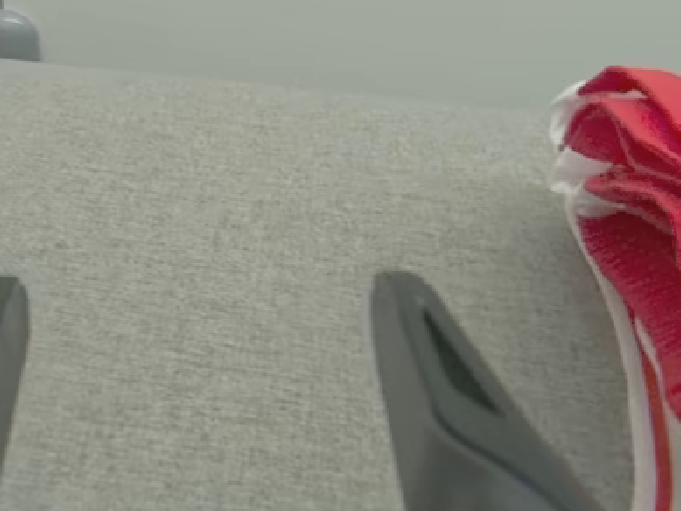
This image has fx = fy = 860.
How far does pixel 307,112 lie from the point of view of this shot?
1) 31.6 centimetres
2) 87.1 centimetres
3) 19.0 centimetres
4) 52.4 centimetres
1)
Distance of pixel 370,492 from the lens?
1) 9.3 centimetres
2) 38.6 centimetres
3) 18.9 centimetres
3)
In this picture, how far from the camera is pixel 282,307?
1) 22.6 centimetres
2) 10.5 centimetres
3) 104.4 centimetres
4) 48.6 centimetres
1)
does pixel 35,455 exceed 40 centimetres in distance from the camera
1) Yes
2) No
2)
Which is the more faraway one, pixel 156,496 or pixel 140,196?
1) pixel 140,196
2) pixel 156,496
1)
